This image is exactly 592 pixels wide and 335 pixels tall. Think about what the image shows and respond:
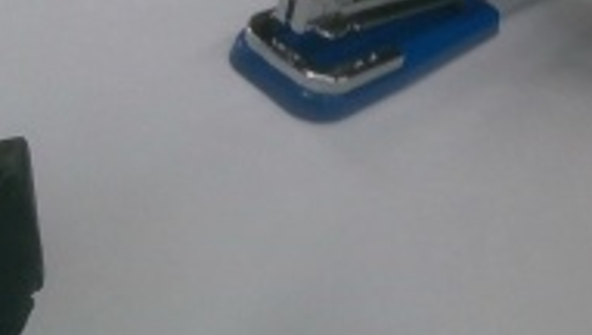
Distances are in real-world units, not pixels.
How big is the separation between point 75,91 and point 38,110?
0.016 m

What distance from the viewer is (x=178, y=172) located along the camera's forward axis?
221 millimetres

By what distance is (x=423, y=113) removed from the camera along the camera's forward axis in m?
0.267

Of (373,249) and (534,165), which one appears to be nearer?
(373,249)

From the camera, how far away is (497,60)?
30.5cm

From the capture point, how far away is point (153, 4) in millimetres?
293

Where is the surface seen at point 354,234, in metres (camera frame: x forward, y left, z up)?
(0.214, -0.018, -0.021)

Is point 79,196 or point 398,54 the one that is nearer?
point 79,196

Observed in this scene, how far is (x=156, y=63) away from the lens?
26.2 cm

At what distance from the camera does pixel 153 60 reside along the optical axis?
0.263 m

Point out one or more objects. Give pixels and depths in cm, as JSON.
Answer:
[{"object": "stapler", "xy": [373, 29], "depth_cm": 27.1}]

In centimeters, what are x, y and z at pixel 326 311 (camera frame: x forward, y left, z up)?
(19.1, -0.8, -4.0)

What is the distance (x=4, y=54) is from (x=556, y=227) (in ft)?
0.688

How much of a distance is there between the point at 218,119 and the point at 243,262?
0.065 metres

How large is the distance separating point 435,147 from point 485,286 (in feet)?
0.208

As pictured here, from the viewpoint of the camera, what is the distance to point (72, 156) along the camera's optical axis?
0.218 meters

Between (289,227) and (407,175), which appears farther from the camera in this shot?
(407,175)

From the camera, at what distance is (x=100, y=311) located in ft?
0.588
